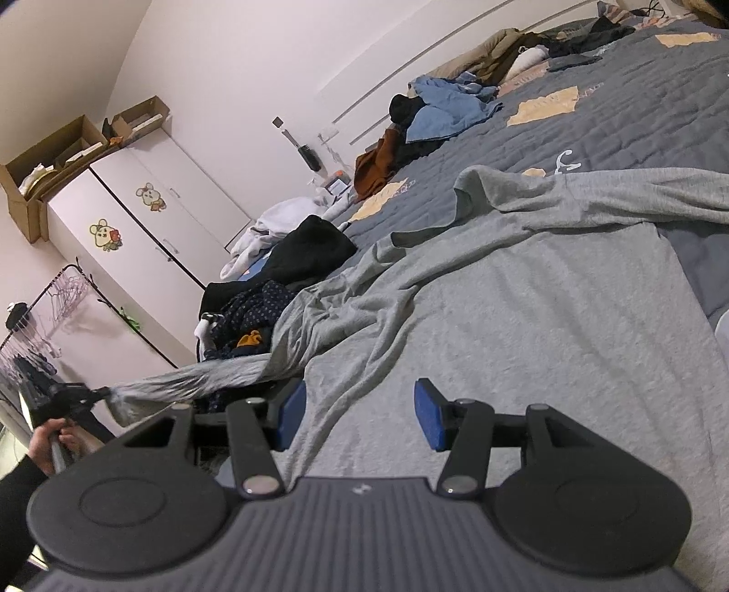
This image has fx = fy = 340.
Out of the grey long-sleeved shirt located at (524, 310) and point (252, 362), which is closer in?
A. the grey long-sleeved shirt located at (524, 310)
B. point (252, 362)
A. the grey long-sleeved shirt located at (524, 310)
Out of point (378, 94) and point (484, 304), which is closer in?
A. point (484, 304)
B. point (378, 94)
A. point (484, 304)
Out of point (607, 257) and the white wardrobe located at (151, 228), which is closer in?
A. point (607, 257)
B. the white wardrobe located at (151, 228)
A. point (607, 257)
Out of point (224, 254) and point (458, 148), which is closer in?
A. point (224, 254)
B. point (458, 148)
B. point (458, 148)
